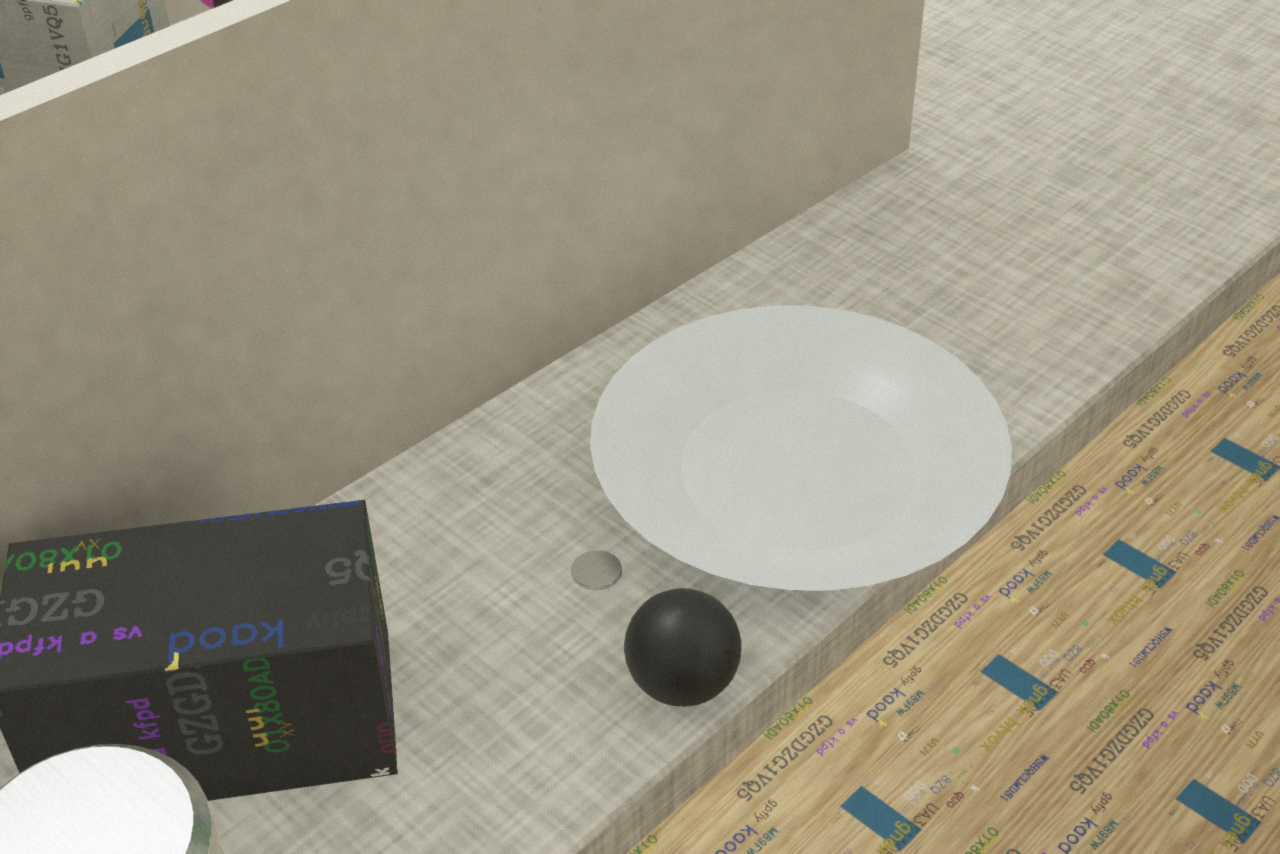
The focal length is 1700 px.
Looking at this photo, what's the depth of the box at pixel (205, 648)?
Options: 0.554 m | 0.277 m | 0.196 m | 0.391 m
0.554 m
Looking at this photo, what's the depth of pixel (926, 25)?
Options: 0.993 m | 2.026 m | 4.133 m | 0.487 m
0.993 m
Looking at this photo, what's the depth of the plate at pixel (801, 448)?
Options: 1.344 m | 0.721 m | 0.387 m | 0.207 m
0.721 m
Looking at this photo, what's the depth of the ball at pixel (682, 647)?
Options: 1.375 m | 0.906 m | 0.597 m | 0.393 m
0.597 m
